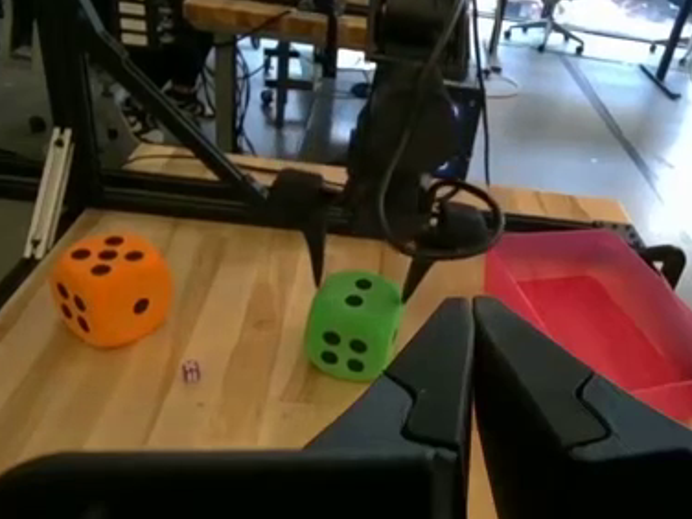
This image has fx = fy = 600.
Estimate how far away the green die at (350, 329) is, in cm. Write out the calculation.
Physical span ≈ 10.3 cm
Endpoints: (339, 378), (365, 272)
Apparent span = sqrt((365 - 339)^2 + (378 - 272)^2) = 109 px
Depth = focal length * physical span / apparent span = 600 * 10.3 / 109 = 56.7 cm
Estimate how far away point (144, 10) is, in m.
1.689
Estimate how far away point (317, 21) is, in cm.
162.1
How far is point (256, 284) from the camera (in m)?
0.679
